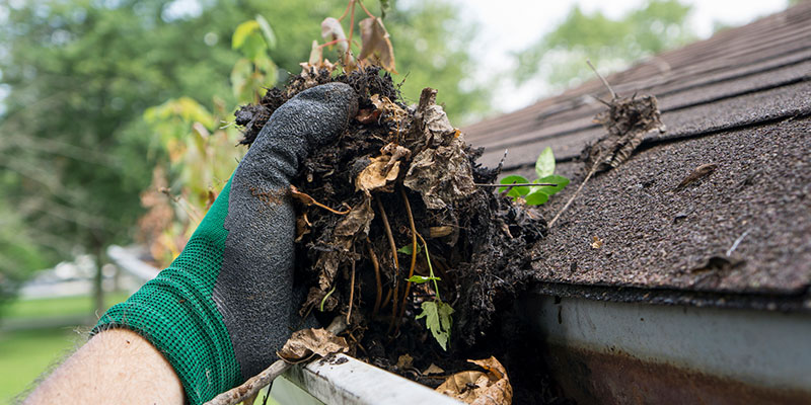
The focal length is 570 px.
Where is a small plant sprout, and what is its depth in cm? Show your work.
Location: (435, 306)
Endpoints: (417, 234), (446, 349)
Size in pixels = sqrt((446 - 417)^2 + (349 - 234)^2) = 119 px
Physical size: about 6.5 cm
Distance = focal length * physical size / size in pixels = 570 * 6.5 / 119 = 31.1 cm
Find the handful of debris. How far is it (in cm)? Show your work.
Location: (400, 224)
Endpoints: (306, 66), (470, 345)
Size in pixels = sqrt((470 - 306)^2 + (345 - 66)^2) = 324 px
Physical size: about 18.1 cm
Distance = focal length * physical size / size in pixels = 570 * 18.1 / 324 = 31.8 cm
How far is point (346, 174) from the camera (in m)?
0.324
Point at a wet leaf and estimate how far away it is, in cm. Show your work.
Location: (311, 345)
Endpoints: (276, 352), (346, 339)
Size in pixels = sqrt((346 - 276)^2 + (352 - 339)^2) = 71 px
Physical size: about 3.8 cm
Distance = focal length * physical size / size in pixels = 570 * 3.8 / 71 = 30.5 cm
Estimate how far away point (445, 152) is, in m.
0.310
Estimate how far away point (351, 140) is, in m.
0.335
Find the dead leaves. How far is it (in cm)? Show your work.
Location: (623, 130)
Endpoints: (592, 166), (653, 96)
Size in pixels = sqrt((653 - 592)^2 + (166 - 96)^2) = 93 px
Physical size: about 6.8 cm
Distance = focal length * physical size / size in pixels = 570 * 6.8 / 93 = 41.7 cm
